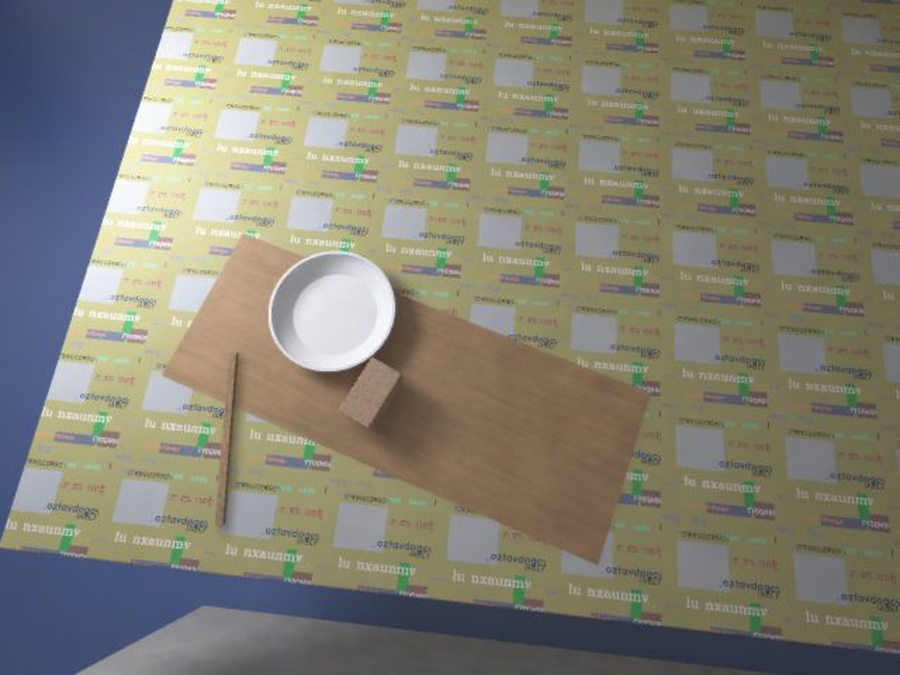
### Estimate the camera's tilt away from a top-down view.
15 degrees

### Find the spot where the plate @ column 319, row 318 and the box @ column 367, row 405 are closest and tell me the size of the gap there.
0.3 inches

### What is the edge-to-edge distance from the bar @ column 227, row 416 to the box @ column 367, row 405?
6.5 inches

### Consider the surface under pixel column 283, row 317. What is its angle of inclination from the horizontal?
36 degrees

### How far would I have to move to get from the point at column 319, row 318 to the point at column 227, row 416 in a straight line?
7.7 inches

